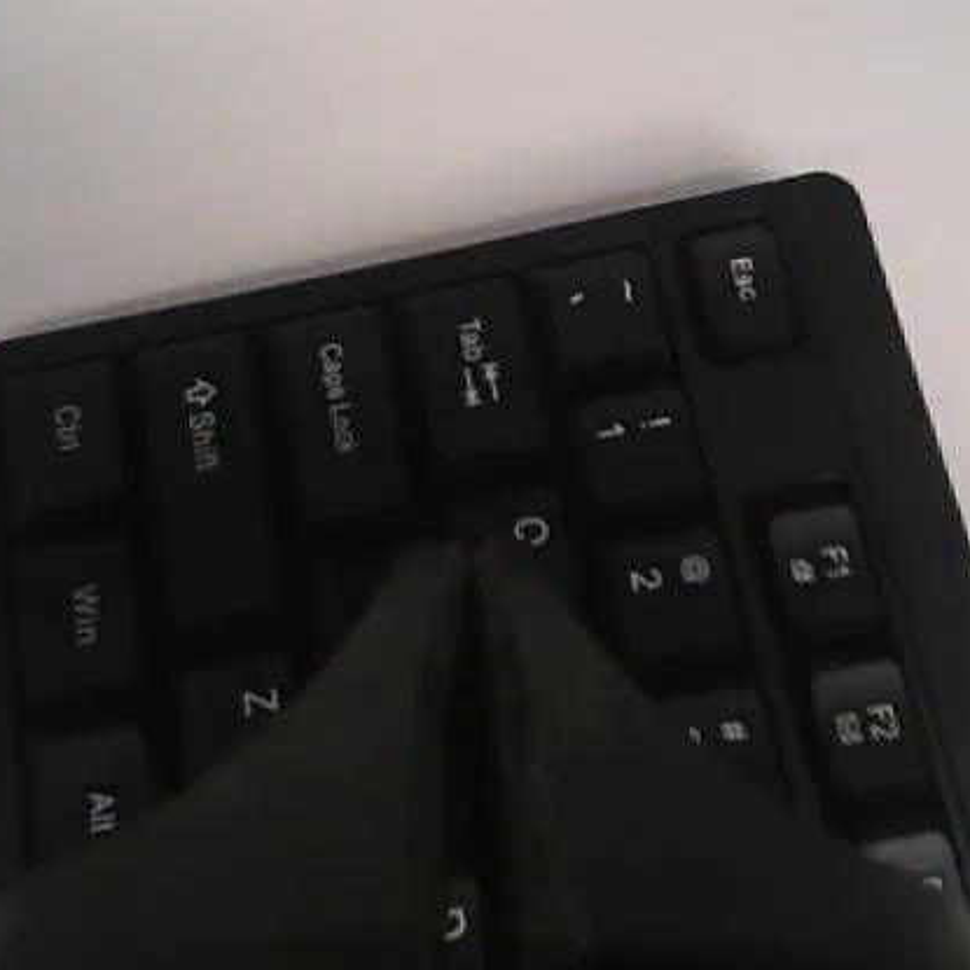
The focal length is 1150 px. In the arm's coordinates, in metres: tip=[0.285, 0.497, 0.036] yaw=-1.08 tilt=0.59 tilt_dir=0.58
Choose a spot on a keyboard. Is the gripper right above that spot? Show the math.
Keyboard: pixel (660, 398)
Where the gripper would land: (476, 671)
Error right in the image ≈ 0.025 m
Error up in the image ≈ 0.036 m
Image right, in the arm's axes = (cos(yaw), sin(yaw)) = (cos(-1.08), sin(-1.08)) = (0.471, -0.882)
Image up, in the arm's axes = (-sin(yaw), cos(yaw)) = (0.882, 0.471)
Move = error right × image right + error up × image up = 0.025 × (0.471, -0.882) + 0.036 × (0.882, 0.471) = (0.044, -0.005) m
Target = tip + move = (0.285, 0.497) + (0.044, -0.005) = (0.329, 0.492) m
Distance to move = √(0.044² + (-0.005)²) = 0.044 m
Lined up (within 0.02 m)? 0.044 ≥ 0.02, so no
